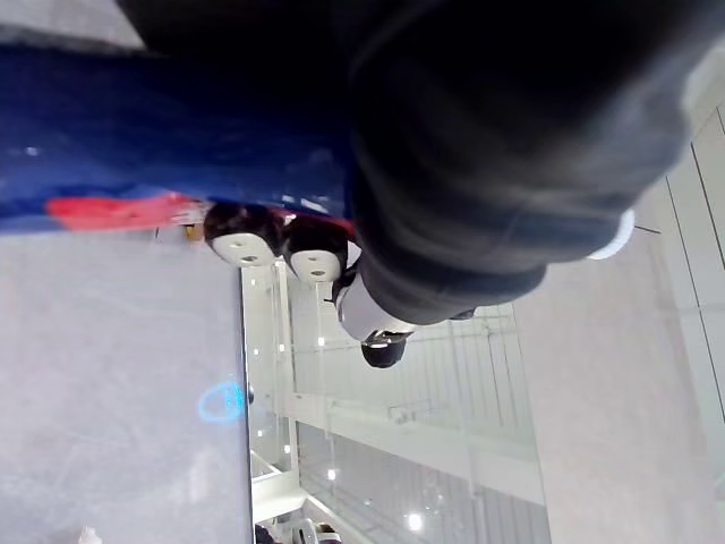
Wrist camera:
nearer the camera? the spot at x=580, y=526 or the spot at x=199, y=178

The spot at x=199, y=178.

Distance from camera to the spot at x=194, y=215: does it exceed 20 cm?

No.

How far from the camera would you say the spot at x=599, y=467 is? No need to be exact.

~80 cm.

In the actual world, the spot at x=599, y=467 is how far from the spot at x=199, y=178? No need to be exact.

~102 cm.

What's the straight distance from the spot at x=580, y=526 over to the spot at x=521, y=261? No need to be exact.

~94 cm.

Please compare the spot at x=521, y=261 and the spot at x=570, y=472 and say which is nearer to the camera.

The spot at x=521, y=261.

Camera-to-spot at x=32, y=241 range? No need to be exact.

~31 cm.

